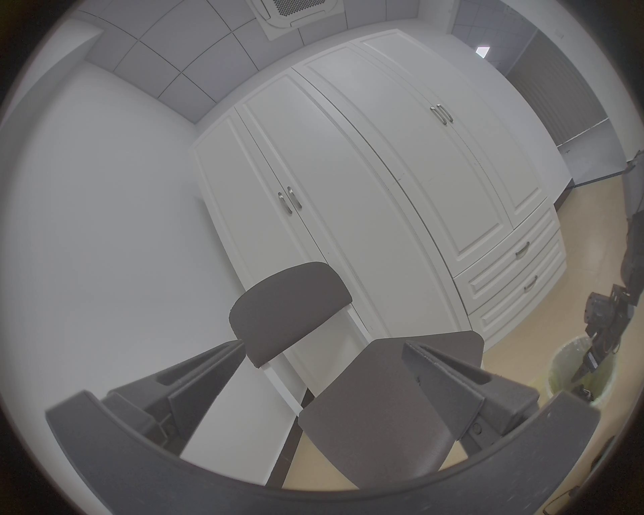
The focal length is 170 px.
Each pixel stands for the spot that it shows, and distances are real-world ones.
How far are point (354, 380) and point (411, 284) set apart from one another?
0.407 meters

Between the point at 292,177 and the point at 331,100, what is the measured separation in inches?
16.83

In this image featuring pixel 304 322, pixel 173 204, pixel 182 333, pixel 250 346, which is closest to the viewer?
pixel 250 346

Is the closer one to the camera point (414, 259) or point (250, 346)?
point (250, 346)

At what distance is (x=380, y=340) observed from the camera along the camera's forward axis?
0.538 m

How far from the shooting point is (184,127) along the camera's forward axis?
1.260 meters

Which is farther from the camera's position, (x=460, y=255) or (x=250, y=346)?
(x=460, y=255)

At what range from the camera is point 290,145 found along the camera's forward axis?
2.232 ft

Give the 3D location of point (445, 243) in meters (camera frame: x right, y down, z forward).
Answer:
(0.480, -0.056, 0.586)

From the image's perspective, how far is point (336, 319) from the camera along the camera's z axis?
2.236ft

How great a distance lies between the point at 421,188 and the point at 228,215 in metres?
0.852

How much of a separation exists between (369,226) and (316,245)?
0.218m

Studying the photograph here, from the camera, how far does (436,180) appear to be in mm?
577

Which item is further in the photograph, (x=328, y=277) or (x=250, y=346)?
(x=328, y=277)

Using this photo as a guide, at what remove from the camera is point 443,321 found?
59.9 centimetres

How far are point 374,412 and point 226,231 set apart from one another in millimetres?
866

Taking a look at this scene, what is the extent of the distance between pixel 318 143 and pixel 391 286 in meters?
0.659

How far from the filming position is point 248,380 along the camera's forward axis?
0.705 m

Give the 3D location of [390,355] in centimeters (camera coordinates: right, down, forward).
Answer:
(19.2, 27.1, 42.8)

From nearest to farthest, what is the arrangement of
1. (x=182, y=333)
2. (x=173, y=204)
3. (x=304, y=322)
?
(x=304, y=322) → (x=182, y=333) → (x=173, y=204)

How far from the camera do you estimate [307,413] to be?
35.6cm

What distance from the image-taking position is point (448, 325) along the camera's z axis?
1.951ft

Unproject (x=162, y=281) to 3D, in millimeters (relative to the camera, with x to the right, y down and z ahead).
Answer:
(-692, 102, 592)
